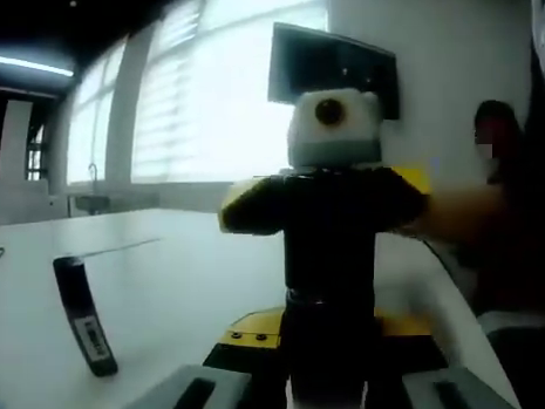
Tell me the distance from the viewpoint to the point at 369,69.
approx. 0.9 m
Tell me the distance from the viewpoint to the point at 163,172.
approx. 1.8 m
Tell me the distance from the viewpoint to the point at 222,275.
approx. 0.3 m
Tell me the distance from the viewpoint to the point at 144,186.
approx. 1.9 m
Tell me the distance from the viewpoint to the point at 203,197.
approx. 1.6 m
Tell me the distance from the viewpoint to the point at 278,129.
approx. 1.4 m
